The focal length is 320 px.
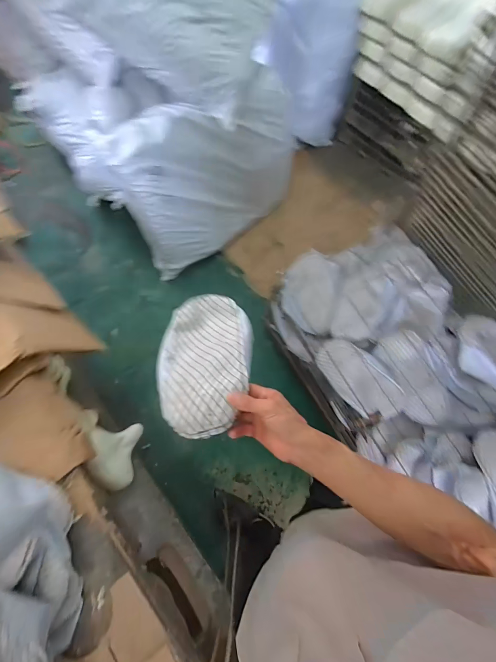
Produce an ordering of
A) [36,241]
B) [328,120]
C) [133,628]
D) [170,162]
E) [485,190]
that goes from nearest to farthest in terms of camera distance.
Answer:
[133,628] < [485,190] < [170,162] < [36,241] < [328,120]

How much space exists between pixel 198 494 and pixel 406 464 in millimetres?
869

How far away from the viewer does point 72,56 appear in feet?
4.74

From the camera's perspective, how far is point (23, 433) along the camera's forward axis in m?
0.74

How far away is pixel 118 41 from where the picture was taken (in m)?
1.21

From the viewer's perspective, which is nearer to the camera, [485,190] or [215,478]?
[485,190]

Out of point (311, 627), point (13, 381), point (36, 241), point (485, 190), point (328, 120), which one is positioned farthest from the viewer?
point (328, 120)

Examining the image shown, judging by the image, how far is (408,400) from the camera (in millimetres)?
1082

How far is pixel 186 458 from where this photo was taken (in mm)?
1427

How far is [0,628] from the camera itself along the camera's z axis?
1.792 feet

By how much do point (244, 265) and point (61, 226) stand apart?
108.7cm

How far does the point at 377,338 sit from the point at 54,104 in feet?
6.25

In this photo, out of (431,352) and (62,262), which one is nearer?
(431,352)

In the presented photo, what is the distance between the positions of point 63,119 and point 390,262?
1.77 m

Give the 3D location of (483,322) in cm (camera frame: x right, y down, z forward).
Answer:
(88.9, -3.1, 120.8)

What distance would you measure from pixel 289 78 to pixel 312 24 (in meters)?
0.24

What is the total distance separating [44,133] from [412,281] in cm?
192.2

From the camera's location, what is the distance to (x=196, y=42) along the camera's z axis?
1.15m

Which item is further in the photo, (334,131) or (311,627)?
(334,131)

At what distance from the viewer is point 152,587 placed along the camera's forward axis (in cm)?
70.0

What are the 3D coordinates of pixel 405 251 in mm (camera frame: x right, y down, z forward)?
(625, -317, 1270)

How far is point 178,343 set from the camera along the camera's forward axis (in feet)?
2.09

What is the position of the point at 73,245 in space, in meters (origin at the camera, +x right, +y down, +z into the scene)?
(-0.985, -0.480, 1.806)
